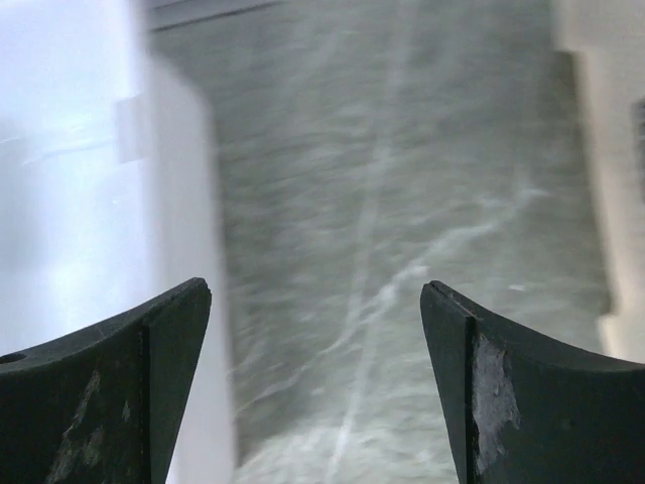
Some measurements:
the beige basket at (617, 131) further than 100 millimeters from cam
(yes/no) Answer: Yes
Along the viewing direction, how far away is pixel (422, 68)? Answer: Approx. 336 millimeters
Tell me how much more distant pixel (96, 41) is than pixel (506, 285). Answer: Approx. 91 millimeters
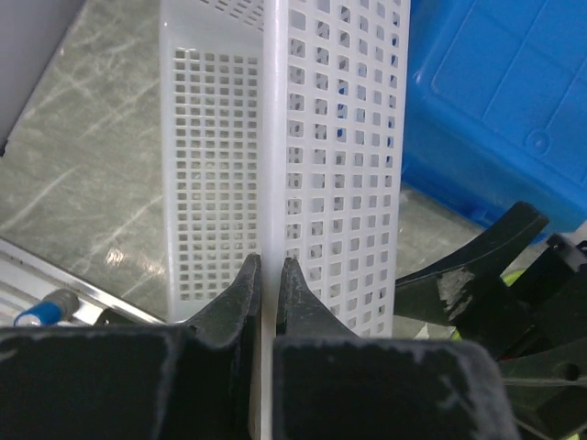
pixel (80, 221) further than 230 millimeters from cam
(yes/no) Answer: Yes
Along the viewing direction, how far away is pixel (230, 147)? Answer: Approx. 286 millimeters
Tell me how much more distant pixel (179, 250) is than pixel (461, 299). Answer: Approx. 41 millimeters
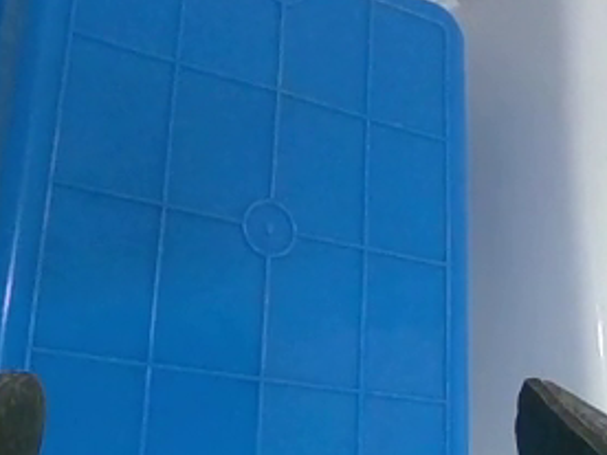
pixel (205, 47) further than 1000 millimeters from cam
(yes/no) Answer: No
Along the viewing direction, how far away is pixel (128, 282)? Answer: Approx. 385 millimeters
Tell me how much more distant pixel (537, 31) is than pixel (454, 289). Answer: Approx. 112 millimeters
